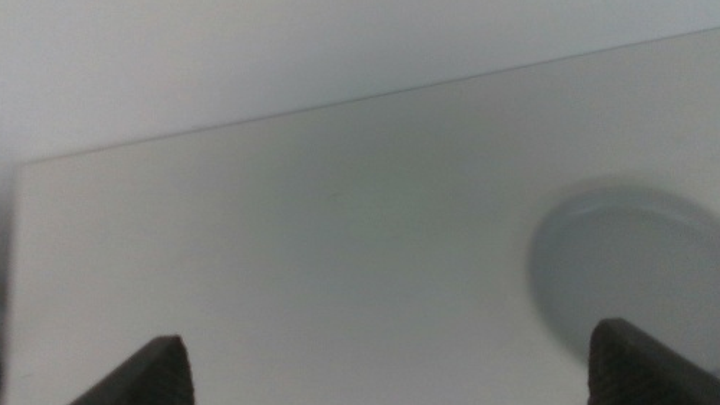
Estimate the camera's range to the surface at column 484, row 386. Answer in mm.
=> 483 mm
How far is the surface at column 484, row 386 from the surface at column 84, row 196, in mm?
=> 413 mm
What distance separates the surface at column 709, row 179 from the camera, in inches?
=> 23.0 in
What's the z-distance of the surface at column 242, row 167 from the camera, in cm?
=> 64.1 cm
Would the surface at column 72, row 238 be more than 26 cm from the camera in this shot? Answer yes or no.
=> yes
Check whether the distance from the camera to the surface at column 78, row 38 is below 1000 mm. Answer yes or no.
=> yes
